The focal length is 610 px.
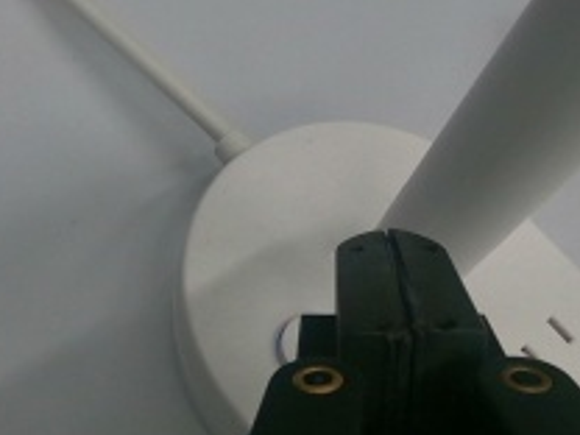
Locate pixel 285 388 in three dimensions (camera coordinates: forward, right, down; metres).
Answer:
(0.068, 0.000, 0.020)

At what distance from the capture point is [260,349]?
12.9cm

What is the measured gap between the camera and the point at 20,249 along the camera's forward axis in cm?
16.1

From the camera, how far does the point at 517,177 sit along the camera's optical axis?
0.308 ft

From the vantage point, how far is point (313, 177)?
0.156m

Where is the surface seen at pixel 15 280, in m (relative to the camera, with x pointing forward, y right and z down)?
(0.157, -0.069, 0.016)

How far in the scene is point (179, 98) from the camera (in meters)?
0.179

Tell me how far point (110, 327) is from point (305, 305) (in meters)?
0.053

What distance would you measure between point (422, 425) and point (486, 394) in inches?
0.43

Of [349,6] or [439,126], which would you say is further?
[349,6]

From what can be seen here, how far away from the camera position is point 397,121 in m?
0.215

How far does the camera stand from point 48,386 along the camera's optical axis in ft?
0.477

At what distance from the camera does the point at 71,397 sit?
0.476 ft

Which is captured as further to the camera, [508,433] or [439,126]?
[439,126]

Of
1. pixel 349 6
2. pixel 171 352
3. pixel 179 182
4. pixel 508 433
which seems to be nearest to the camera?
pixel 508 433

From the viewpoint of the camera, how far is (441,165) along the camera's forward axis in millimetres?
88

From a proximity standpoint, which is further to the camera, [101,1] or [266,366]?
[101,1]

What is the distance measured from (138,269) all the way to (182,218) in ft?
0.065

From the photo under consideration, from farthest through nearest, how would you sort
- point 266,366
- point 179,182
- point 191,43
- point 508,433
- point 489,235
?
point 191,43
point 179,182
point 266,366
point 489,235
point 508,433

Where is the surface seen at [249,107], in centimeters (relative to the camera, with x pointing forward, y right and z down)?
(20.3, -1.3, -3.6)

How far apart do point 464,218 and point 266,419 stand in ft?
0.143

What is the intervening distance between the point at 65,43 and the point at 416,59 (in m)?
0.125

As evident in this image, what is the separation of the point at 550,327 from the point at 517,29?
9.1 cm
